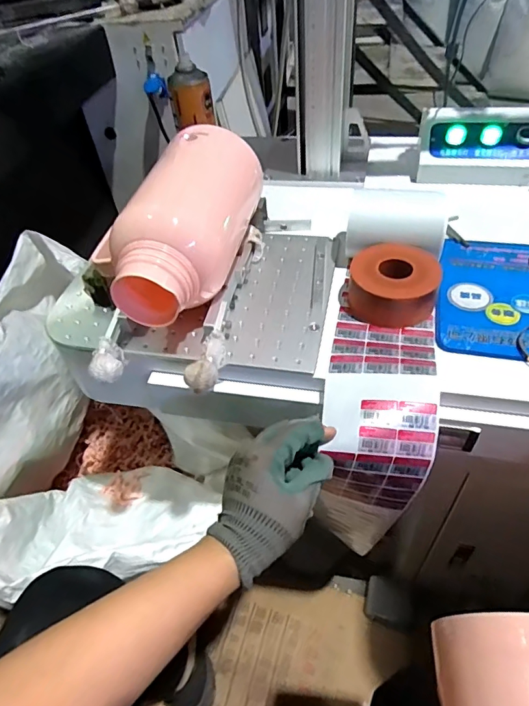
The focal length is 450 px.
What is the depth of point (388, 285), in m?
0.492
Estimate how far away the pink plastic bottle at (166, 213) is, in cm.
52.4
